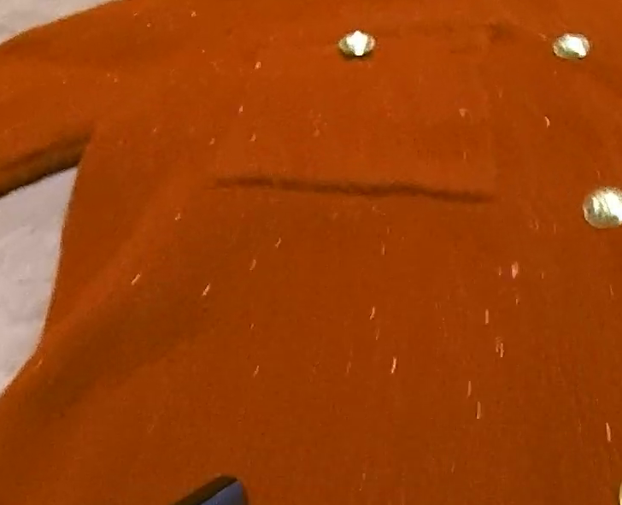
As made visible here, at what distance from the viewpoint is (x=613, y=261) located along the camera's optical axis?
7.97 inches

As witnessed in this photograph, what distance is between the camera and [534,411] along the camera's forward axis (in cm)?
17.4

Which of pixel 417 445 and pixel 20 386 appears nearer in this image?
pixel 417 445

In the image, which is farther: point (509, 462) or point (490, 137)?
point (490, 137)

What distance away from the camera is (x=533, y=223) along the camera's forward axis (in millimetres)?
221

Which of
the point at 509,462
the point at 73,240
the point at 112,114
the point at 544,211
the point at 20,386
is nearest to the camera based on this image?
the point at 509,462

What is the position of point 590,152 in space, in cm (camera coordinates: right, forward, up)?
(11.2, 24.1, 4.3)

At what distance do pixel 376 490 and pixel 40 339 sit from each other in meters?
0.139

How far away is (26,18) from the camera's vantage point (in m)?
0.468

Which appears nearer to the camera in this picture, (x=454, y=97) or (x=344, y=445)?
(x=344, y=445)

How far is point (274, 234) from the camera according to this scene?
228mm

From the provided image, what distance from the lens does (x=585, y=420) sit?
0.168 m

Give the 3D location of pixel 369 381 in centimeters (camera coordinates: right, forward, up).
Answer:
(1.7, 19.0, -3.9)

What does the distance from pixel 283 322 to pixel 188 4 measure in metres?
0.267

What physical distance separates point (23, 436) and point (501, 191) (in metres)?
0.193

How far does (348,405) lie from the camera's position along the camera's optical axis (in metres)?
0.186

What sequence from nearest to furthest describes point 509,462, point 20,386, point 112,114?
point 509,462, point 20,386, point 112,114

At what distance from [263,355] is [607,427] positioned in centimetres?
10.8

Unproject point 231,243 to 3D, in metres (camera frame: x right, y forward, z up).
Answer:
(-0.028, 0.227, 0.004)

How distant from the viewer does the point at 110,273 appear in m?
0.223

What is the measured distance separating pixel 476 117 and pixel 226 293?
13.1 cm

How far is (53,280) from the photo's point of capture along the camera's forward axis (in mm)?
265

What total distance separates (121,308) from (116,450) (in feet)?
0.160
